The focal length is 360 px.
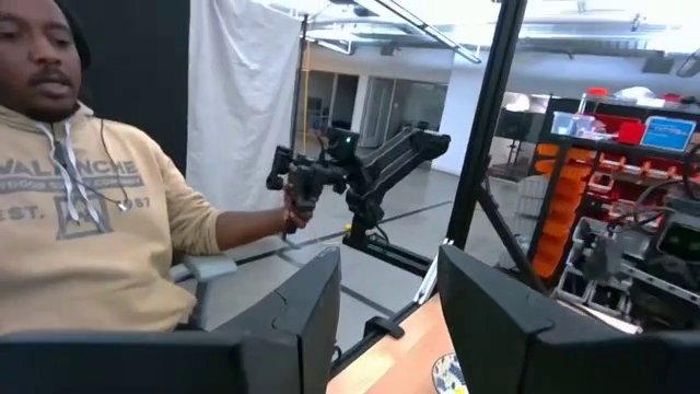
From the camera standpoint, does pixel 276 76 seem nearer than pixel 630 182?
No

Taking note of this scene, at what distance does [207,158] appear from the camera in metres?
2.25

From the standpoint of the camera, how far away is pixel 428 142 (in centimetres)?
100.7

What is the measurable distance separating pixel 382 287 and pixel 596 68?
13.420 feet

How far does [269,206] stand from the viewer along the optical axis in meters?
2.97

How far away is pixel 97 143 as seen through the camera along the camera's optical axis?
24.70 inches

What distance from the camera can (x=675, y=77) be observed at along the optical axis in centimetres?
402.5

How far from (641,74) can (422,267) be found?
5.03 meters

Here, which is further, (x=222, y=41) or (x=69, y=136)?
(x=222, y=41)

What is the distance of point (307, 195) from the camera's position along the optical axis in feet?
2.35

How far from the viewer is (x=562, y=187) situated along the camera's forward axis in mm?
2401

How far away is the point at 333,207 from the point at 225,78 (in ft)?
7.66

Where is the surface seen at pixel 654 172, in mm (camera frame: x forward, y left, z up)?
(1797, -1569, 143)

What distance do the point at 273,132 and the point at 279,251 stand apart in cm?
99.8

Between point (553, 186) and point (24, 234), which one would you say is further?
point (553, 186)

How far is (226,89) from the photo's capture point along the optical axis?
2.27m

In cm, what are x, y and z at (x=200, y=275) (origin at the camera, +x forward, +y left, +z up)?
(78.7, 33.8, -16.9)

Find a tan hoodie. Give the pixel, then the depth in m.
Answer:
[81,229], 0.583 m
